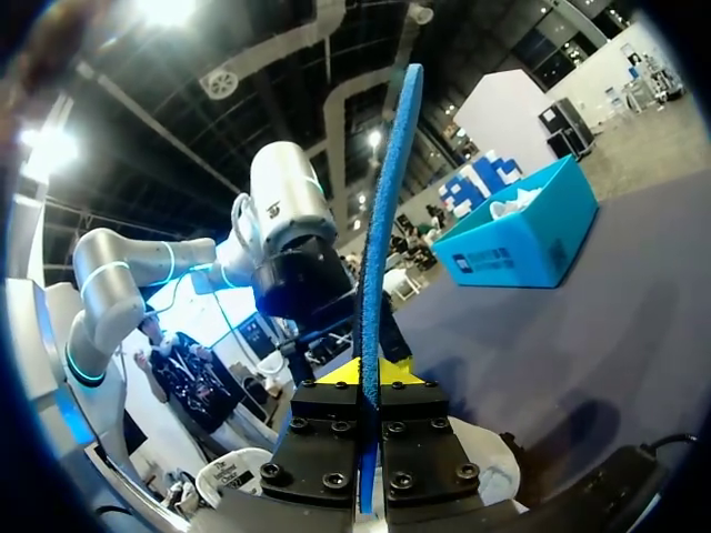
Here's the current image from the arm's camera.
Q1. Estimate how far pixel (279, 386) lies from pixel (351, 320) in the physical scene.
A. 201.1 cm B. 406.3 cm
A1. B

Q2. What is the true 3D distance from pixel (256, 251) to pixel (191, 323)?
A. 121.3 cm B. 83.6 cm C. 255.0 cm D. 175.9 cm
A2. D

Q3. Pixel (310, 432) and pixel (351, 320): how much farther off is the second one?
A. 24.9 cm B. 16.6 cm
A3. B

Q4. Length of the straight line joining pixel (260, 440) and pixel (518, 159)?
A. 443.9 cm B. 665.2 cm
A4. B

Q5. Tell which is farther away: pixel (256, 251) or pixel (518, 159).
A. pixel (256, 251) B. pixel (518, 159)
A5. B

